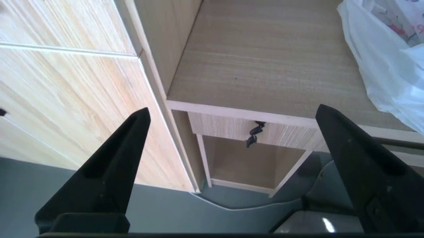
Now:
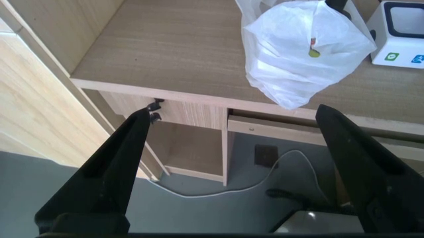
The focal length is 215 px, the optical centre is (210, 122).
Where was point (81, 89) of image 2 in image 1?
[170, 110]
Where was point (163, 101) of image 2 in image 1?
[264, 124]
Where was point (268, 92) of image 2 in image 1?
[406, 119]
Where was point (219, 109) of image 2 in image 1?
hidden
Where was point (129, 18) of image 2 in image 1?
[211, 29]
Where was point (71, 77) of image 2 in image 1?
[167, 99]
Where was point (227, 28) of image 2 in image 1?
[324, 42]
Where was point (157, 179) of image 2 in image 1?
[199, 191]
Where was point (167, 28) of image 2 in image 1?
[257, 41]
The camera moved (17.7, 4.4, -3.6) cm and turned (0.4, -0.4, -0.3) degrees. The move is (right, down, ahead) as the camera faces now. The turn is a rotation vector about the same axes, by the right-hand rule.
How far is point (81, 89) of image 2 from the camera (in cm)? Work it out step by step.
Match in image 1: (170, 110)
Lens distortion: small
Corrected for the turn = (170, 110) rotated by (-0.4, 0.4, 0.3) degrees = (172, 111)
Disparity in x = 172 - 81 = 91 px
Pixels from centre = 172 - 210 = -38 px
Depth = (focal length * move right - pixels from centre * move ahead) / disparity = (215 * 17.7 - (-38) * (-3.6)) / 91 = (3805.5 - 136.8) / 91 = 3668.7 / 91 = 40.3 cm
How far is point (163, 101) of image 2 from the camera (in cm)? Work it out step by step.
Match in image 1: (264, 124)
Lens distortion: small
Corrected for the turn = (264, 124) rotated by (-0.4, 0.4, 0.3) degrees = (266, 126)
Disparity in x = 266 - 163 = 103 px
Pixels from centre = 266 - 210 = 56 px
Depth = (focal length * move right - pixels from centre * move ahead) / disparity = (215 * 17.7 - 56 * (-3.6)) / 103 = (3805.5 - (-201.6)) / 103 = 4007.1 / 103 = 38.9 cm
